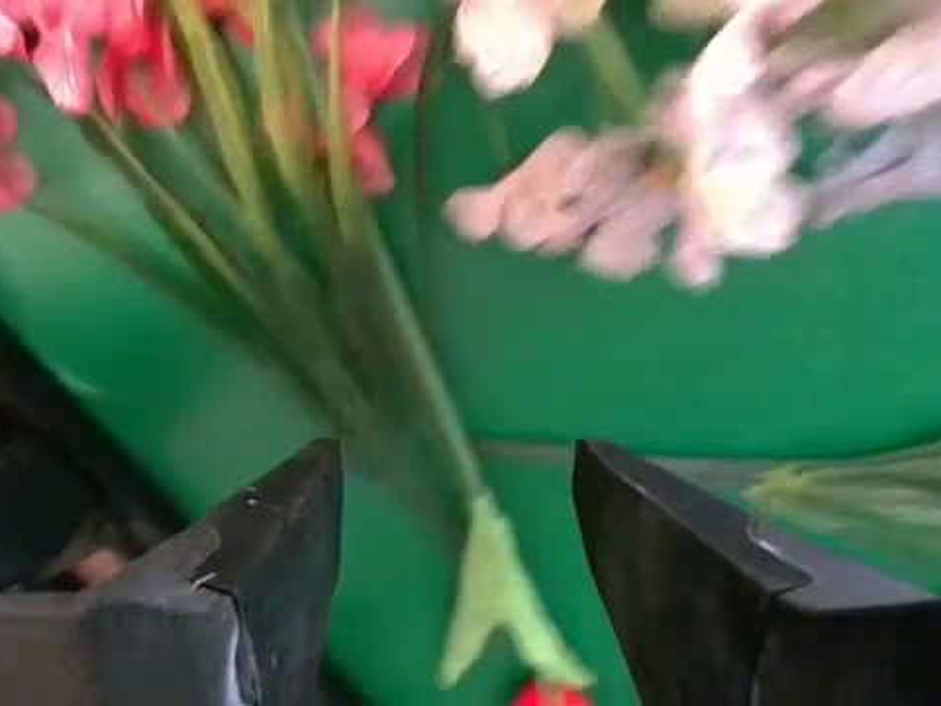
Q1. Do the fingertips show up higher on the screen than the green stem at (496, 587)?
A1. yes

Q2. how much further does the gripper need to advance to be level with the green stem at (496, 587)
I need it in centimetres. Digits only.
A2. 9.0

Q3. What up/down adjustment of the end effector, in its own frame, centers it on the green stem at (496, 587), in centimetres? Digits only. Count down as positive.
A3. +9.9

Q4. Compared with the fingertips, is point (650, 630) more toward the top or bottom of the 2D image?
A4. bottom

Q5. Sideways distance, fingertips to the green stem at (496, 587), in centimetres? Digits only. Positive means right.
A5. +2.4

